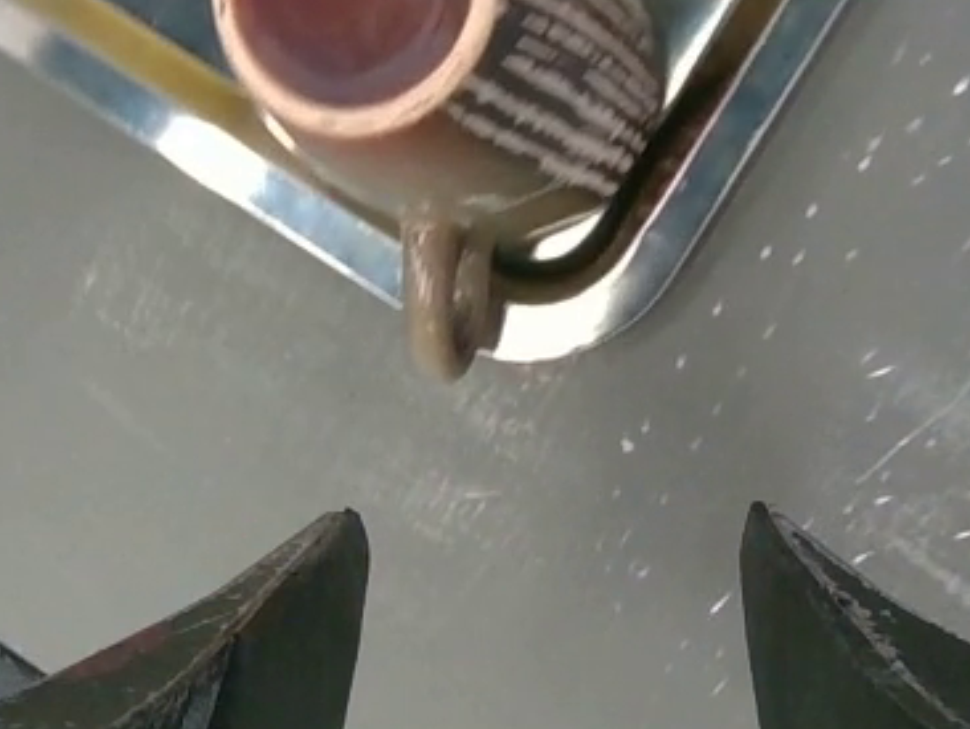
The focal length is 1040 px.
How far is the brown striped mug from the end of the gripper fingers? 0.071 meters
